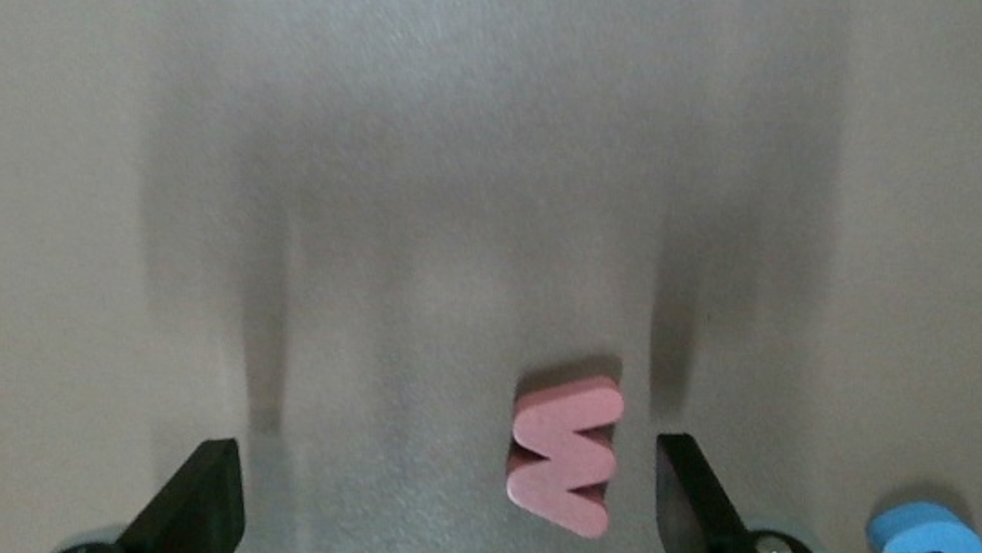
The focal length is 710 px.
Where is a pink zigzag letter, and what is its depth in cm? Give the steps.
Location: (555, 486)
Edges: (524, 448), (615, 460)
Size in pixels = sqrt((615 - 524)**2 + (460 - 448)**2) = 92 px
Physical size ~ 2.1 cm
Depth = focal length * physical size / size in pixels = 710 * 2.1 / 92 = 16.2 cm
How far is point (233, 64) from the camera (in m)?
0.156
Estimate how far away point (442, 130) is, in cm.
15.8
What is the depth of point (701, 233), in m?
0.161
